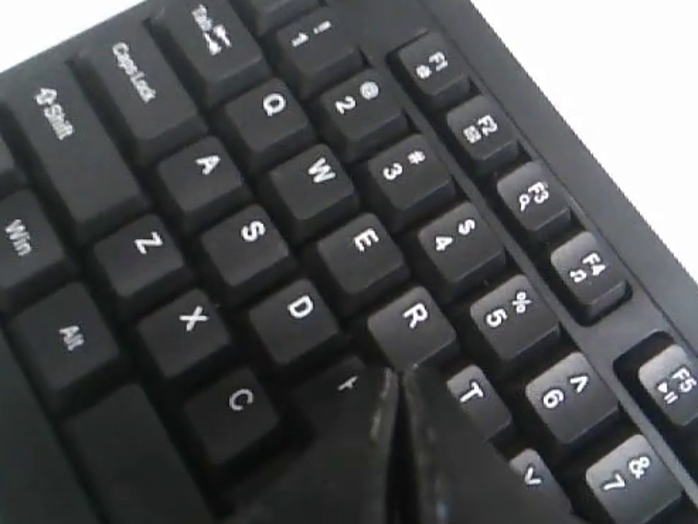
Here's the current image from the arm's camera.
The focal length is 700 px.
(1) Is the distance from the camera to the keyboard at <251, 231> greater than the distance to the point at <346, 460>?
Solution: yes
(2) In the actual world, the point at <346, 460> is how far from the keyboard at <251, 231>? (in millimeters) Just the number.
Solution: 73
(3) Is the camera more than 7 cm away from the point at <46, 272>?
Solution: yes
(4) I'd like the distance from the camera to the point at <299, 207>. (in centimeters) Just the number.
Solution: 14.8
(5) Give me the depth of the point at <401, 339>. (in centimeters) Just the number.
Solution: 13.9
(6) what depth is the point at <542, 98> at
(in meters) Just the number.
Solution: 0.158
